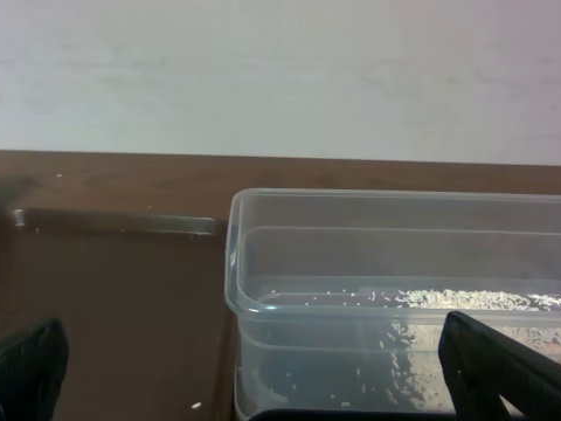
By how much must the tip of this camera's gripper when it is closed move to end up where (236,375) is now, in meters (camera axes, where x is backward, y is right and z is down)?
(-0.165, -0.021, 0.079)

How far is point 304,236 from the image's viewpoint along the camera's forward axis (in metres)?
0.317

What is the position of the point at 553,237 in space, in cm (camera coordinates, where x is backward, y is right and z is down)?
(-32.4, 21.8, 2.2)

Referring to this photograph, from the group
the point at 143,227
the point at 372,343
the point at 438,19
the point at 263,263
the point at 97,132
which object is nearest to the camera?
the point at 372,343

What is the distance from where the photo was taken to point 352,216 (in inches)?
12.18

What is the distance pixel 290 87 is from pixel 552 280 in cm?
38.8

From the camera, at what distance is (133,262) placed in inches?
14.43

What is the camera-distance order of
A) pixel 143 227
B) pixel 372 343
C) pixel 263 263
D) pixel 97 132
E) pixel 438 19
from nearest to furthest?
pixel 372 343
pixel 263 263
pixel 143 227
pixel 438 19
pixel 97 132

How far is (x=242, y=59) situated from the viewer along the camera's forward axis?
535 millimetres

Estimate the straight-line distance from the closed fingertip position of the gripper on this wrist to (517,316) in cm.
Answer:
17.7

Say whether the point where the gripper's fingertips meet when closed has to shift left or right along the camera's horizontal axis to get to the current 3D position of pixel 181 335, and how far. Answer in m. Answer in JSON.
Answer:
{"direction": "left", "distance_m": 0.069}

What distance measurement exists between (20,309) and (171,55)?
15.18 inches

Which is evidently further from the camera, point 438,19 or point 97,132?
point 97,132

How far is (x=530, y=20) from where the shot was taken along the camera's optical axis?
0.527m

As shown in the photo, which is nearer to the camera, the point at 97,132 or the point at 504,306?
the point at 504,306

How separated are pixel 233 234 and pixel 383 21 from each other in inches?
16.43

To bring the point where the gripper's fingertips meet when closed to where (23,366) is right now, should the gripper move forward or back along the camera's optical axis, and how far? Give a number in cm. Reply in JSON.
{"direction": "back", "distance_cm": 2.0}

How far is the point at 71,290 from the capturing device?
12.87 inches

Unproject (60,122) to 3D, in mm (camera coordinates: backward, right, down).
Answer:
(-571, -351, -141)

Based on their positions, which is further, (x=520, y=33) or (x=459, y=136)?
(x=459, y=136)

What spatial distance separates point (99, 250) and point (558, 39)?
64.2cm

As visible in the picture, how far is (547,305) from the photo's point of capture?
343 mm

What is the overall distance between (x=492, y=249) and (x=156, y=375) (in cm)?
28.8

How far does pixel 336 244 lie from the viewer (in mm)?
325

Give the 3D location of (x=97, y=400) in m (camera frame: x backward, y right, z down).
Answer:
(-0.242, -0.122, 0.127)

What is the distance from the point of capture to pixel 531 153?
0.626m

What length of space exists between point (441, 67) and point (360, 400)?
1.560 ft
